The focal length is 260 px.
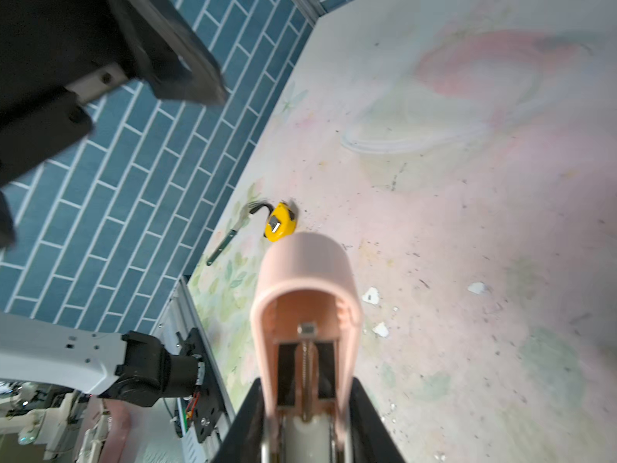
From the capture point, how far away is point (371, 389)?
251 millimetres

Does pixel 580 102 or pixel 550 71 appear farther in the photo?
pixel 550 71

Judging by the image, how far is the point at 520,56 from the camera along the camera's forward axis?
0.270 m

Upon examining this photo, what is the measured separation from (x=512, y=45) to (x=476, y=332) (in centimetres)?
27.5

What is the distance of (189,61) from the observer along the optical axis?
10.3cm

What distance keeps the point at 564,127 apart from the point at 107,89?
12.72 inches

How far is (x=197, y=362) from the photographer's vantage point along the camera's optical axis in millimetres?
448

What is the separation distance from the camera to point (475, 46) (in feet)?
1.023

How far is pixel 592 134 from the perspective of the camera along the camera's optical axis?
0.684ft

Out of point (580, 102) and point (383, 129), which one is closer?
point (580, 102)

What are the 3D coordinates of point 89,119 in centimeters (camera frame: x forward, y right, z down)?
(12.2, -10.2, -4.9)

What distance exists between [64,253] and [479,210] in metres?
0.752

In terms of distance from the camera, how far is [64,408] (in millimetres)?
999

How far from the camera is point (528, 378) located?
0.181 metres

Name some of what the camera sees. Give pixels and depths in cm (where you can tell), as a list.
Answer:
- fork (231,236): 56.6 cm
- yellow tape measure (278,227): 42.0 cm
- pink stapler (307,281)

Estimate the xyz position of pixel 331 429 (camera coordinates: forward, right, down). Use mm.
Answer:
(68, 6, 50)

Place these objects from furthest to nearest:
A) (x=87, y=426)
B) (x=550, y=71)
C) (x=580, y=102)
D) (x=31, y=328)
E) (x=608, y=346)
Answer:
(x=87, y=426), (x=31, y=328), (x=550, y=71), (x=580, y=102), (x=608, y=346)

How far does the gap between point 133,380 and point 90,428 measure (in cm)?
57.7
